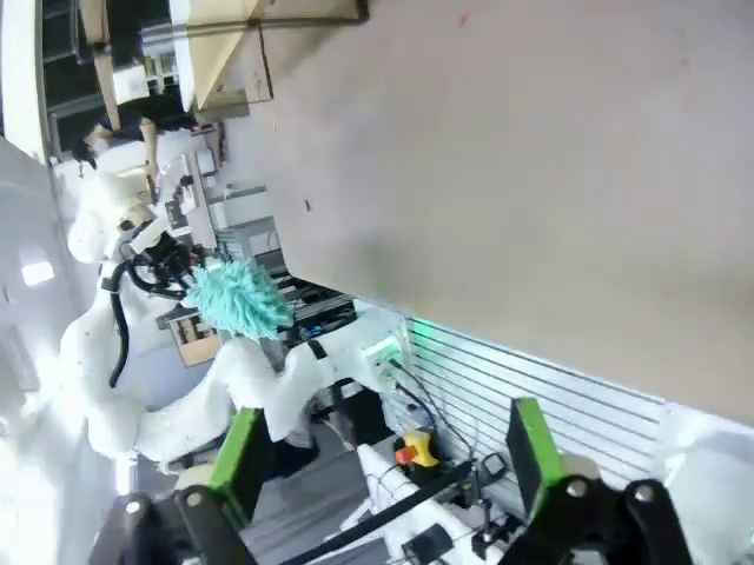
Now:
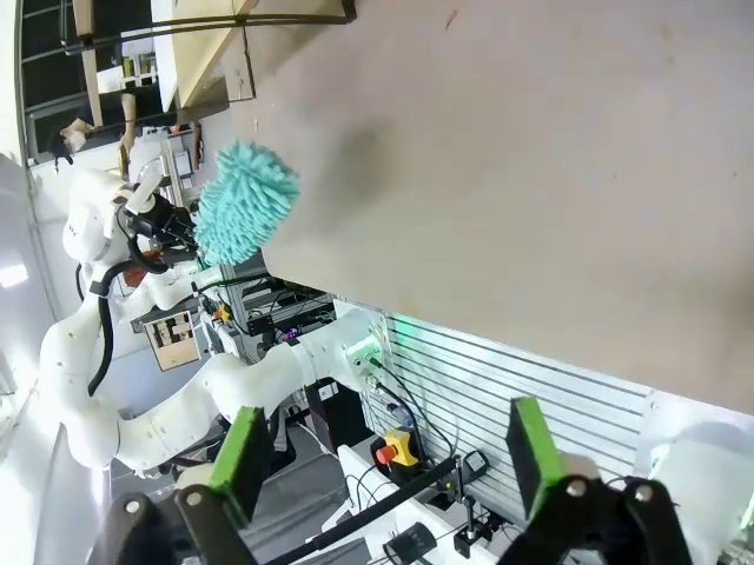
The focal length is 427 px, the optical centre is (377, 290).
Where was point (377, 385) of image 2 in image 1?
[396, 386]
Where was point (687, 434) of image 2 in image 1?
[701, 444]
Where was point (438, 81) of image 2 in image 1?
[451, 83]
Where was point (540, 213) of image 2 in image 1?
[554, 218]
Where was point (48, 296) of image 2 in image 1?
[73, 293]
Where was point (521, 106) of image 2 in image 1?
[534, 108]
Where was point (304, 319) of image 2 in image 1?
[328, 317]
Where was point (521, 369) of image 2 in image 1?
[540, 373]
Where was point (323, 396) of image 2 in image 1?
[346, 393]
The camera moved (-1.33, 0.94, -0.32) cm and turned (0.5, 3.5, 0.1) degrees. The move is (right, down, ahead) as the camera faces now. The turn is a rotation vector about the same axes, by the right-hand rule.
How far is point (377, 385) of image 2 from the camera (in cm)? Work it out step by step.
Same point in image 1: (396, 386)
Lens distortion: small
Without the rotation = (396, 386) rotated by (-0.5, -3.5, -0.1) degrees = (370, 390)
Parallax in x = 370 - 377 = -7 px, too small to triangulate
Depth by eye ≈ 96.6 cm
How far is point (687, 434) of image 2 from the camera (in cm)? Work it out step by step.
Same point in image 1: (701, 444)
Lens distortion: too large to triangulate
Depth by eye ≈ 39.4 cm
